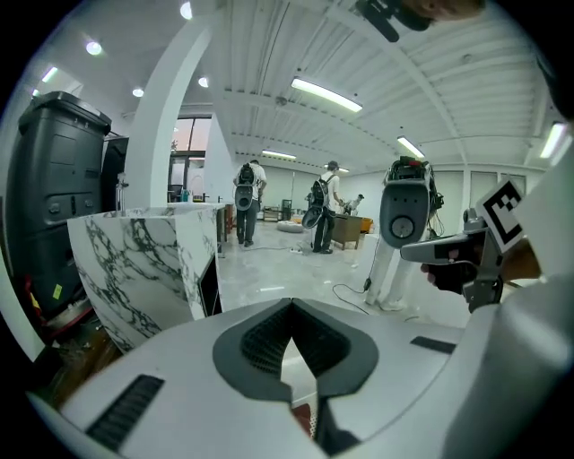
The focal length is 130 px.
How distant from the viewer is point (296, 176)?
5527mm

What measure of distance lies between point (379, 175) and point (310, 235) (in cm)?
373.9

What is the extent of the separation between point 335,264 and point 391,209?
1.409 m

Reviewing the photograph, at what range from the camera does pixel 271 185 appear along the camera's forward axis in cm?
543.7

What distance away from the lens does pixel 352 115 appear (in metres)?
2.210

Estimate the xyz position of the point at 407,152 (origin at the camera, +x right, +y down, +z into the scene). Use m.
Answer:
(3.589, -2.384, 3.036)

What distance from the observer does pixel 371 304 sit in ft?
3.706

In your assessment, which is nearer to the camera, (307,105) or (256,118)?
(307,105)

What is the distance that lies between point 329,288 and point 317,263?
2.169 ft

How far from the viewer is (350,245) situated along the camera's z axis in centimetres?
315.1

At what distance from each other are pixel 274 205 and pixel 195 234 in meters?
5.422

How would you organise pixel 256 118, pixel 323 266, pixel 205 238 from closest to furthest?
pixel 205 238 < pixel 323 266 < pixel 256 118

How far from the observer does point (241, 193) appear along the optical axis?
2095 millimetres

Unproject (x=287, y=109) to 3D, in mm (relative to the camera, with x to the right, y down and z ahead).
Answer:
(-55, -2358, 2130)

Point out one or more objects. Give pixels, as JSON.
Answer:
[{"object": "tall dark bin", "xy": [66, 179]}, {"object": "towel", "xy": [303, 420]}]

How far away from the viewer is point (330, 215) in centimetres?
245.5

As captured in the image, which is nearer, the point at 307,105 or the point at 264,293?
the point at 264,293

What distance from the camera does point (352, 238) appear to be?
287.0 centimetres
